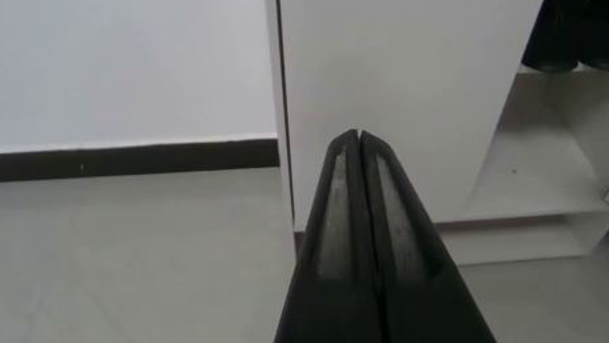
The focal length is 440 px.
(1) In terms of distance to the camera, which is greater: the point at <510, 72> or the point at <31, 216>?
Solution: the point at <31, 216>
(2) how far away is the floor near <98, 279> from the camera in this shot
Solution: 57 cm
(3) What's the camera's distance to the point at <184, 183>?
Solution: 66 cm
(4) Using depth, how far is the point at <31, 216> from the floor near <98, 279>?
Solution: 16 cm
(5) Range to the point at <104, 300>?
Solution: 55 cm
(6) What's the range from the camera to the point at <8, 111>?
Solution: 59 cm
